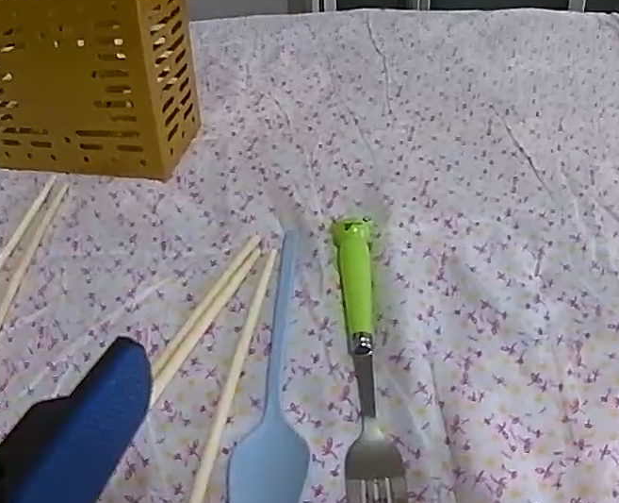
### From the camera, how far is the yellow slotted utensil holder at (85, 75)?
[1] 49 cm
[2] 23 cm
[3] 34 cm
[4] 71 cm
3

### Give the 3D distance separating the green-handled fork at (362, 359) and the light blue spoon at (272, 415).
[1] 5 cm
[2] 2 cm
1

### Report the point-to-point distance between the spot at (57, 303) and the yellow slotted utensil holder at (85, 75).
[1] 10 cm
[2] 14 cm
2

